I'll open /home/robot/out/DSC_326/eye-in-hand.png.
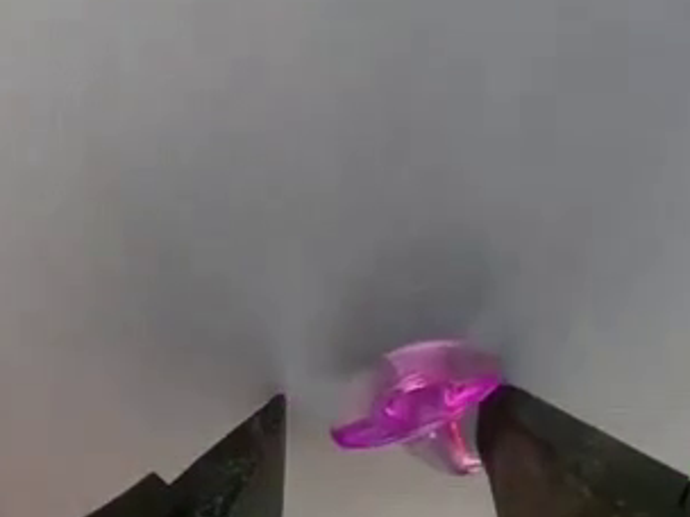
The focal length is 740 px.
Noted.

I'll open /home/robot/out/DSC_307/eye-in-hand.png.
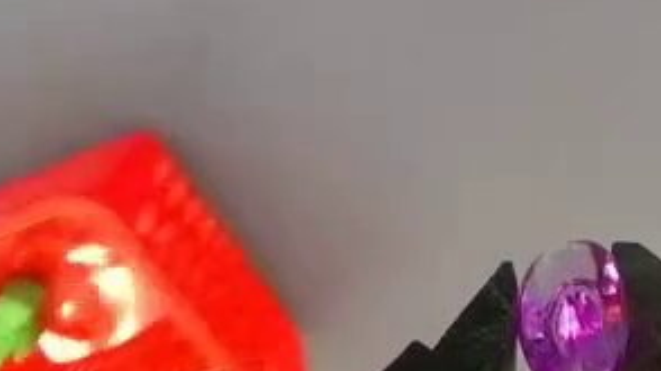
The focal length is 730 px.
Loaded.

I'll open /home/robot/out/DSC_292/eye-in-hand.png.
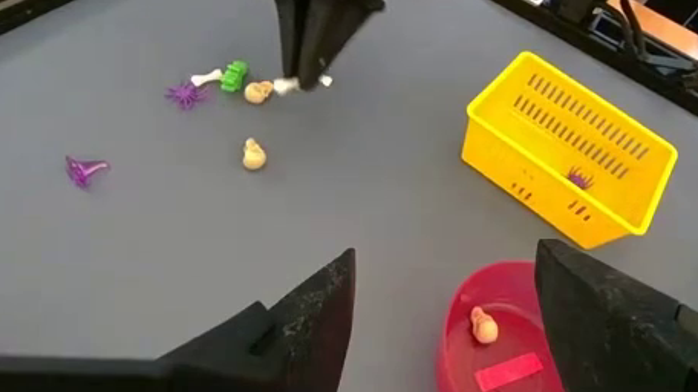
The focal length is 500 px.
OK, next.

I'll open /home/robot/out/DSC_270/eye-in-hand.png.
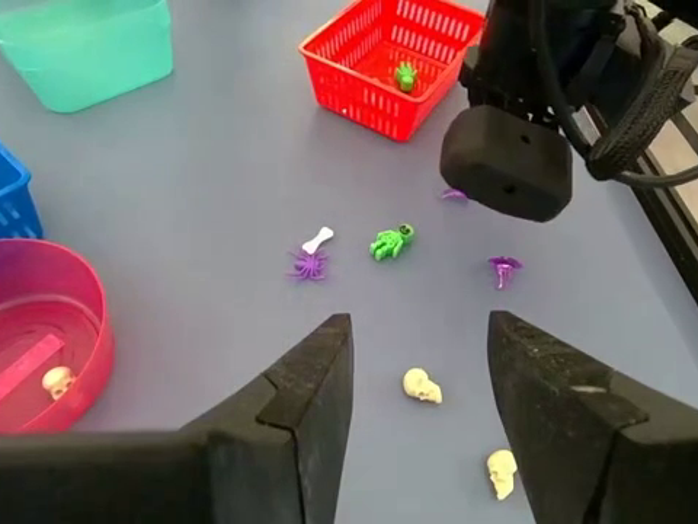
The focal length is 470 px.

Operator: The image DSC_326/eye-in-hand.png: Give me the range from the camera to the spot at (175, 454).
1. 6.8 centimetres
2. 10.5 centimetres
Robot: 2
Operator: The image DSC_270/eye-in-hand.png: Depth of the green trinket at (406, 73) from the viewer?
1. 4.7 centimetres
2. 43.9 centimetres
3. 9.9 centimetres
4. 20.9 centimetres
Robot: 2
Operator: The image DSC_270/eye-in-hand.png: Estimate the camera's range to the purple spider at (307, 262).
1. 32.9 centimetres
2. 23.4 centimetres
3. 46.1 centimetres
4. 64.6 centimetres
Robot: 1
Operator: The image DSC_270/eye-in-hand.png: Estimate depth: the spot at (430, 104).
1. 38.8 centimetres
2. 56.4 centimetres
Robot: 1
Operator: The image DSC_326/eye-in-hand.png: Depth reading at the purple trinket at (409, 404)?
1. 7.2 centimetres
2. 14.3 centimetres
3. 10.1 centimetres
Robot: 3
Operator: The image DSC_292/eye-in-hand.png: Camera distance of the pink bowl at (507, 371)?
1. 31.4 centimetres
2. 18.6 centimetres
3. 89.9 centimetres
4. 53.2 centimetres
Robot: 1
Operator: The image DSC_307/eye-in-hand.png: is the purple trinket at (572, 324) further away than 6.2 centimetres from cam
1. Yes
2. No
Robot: 1
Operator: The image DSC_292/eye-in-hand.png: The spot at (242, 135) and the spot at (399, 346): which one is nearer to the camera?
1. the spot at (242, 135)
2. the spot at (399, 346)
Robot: 2
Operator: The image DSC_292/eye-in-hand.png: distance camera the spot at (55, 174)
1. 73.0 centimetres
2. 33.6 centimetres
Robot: 2
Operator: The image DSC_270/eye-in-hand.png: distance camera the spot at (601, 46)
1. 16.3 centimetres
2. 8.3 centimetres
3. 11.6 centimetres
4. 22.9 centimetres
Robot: 4
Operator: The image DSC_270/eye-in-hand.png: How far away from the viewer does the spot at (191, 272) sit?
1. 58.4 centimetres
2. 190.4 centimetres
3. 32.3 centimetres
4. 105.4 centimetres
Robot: 3
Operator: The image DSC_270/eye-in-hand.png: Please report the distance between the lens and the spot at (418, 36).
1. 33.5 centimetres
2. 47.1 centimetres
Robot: 2
